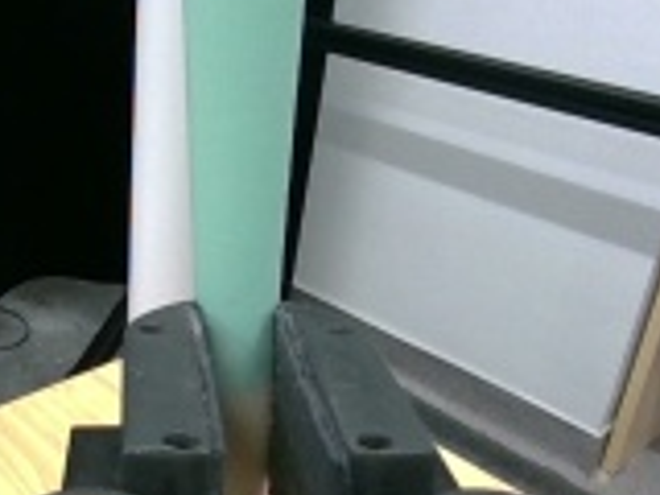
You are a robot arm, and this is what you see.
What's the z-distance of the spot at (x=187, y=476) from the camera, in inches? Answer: Its depth is about 2.9 inches.
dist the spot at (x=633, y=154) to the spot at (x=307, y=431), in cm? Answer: The distance is about 143.9 centimetres.
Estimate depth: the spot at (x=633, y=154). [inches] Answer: 57.0 inches from the camera.
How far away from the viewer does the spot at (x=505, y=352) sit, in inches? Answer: Its depth is about 66.1 inches.
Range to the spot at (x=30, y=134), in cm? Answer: Its depth is about 160.0 centimetres.
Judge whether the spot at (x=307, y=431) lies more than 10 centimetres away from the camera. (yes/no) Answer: no
